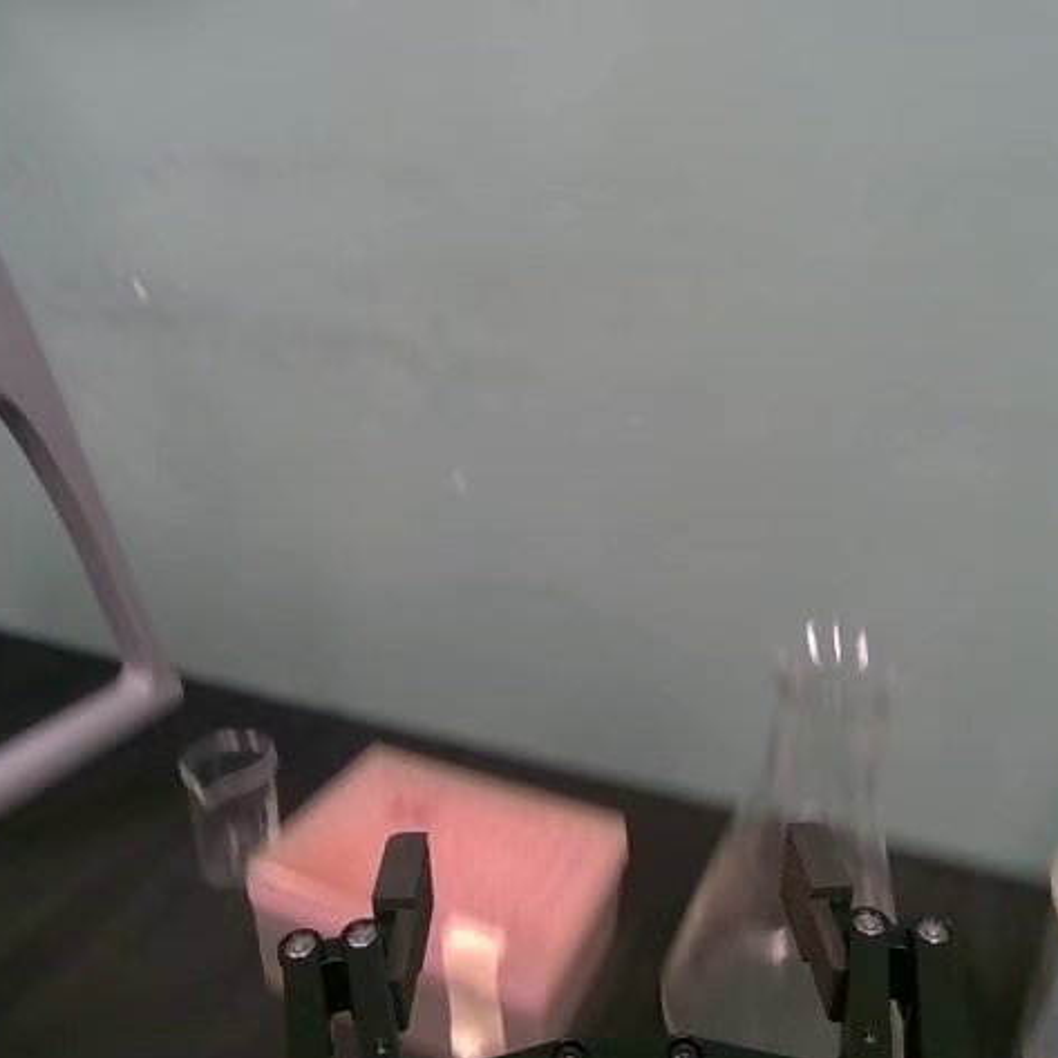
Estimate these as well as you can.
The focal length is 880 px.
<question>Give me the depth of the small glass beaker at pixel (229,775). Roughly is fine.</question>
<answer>385 millimetres</answer>
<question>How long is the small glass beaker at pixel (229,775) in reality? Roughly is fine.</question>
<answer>65 millimetres</answer>
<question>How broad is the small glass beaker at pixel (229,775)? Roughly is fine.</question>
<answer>34 millimetres</answer>
